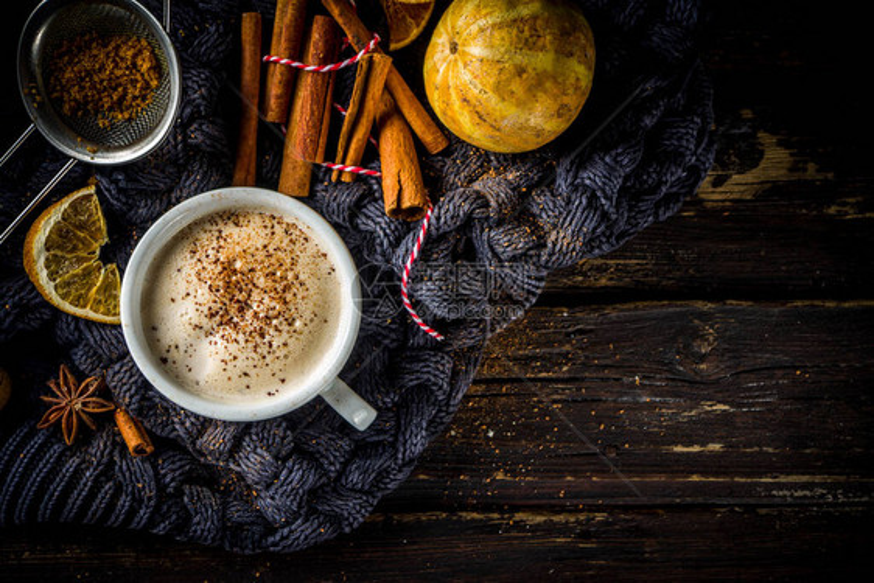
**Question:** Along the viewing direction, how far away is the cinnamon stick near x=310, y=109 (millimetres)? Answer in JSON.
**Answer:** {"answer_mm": 302}

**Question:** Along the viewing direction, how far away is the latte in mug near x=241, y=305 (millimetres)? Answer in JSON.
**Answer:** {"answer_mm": 283}

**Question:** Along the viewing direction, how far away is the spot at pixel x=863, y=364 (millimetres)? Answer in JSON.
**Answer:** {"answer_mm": 356}

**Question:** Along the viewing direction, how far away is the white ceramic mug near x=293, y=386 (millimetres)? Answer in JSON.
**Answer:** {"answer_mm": 290}

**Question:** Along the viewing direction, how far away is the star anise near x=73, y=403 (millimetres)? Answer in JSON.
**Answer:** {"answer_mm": 312}

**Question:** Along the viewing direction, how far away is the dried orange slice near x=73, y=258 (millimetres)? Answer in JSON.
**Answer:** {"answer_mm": 302}

